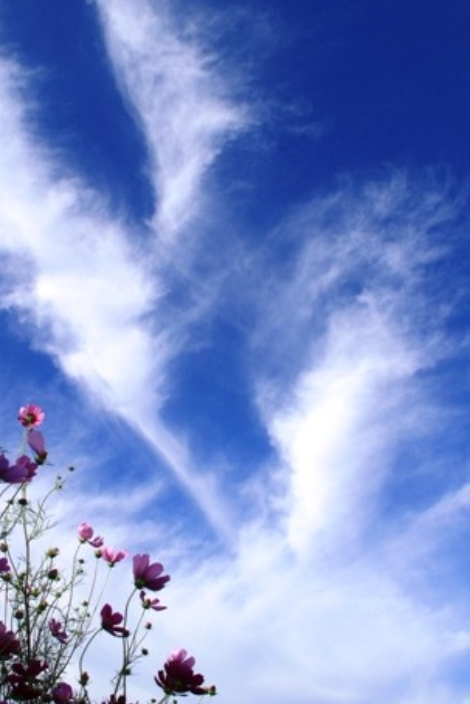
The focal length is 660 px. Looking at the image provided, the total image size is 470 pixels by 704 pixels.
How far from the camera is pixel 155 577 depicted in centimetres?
253

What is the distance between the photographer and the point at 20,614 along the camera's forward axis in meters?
2.65

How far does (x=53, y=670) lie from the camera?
2507mm

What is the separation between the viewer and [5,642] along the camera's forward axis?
2204mm

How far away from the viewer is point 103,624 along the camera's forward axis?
2402 mm

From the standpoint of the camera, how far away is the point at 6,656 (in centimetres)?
224

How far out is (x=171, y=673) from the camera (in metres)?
2.17

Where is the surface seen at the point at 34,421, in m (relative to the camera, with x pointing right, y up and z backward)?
(-0.88, -0.31, -2.90)

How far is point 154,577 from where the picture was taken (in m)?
2.52

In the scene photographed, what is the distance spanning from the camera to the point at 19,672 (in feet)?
6.86
